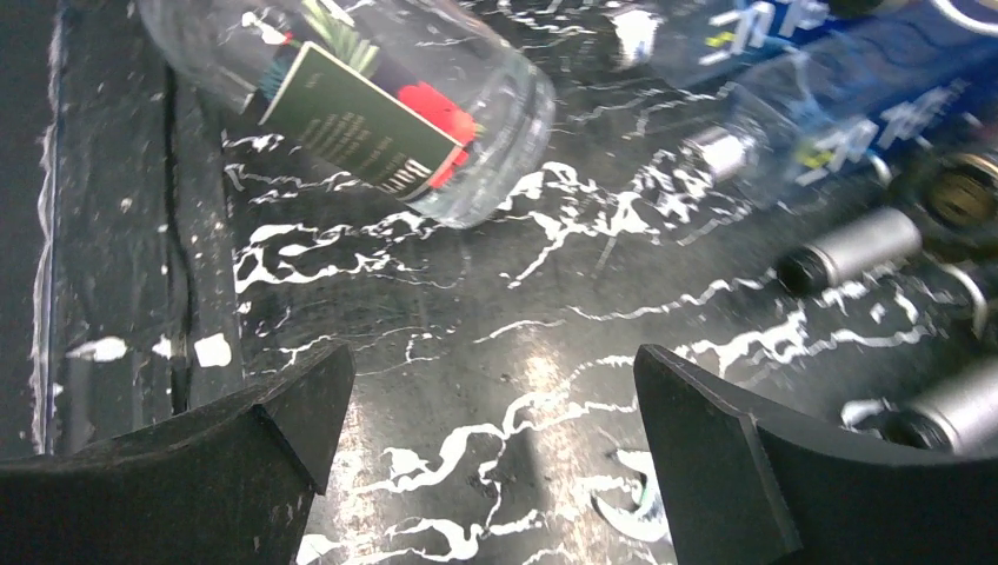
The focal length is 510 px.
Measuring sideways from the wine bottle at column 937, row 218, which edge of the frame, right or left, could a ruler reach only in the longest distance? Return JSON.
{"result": "left"}

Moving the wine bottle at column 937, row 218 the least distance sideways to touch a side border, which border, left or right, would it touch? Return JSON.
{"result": "right"}

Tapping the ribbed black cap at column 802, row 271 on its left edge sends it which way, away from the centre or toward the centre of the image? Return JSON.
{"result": "away from the centre"}

